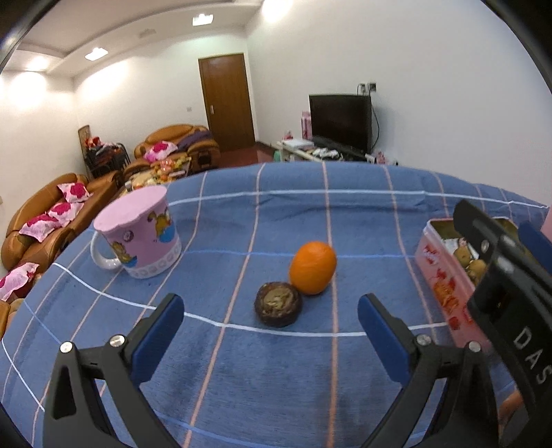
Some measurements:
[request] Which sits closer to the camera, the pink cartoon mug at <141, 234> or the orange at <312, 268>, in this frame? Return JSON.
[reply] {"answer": "orange"}
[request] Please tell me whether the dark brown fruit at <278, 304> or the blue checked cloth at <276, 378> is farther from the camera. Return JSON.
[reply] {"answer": "dark brown fruit"}
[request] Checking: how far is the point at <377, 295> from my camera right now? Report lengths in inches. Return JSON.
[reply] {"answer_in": 6.8}
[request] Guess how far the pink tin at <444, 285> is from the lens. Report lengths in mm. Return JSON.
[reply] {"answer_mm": 140}
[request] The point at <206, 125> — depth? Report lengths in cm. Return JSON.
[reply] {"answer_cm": 359.0}
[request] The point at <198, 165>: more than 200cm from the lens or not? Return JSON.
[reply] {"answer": true}
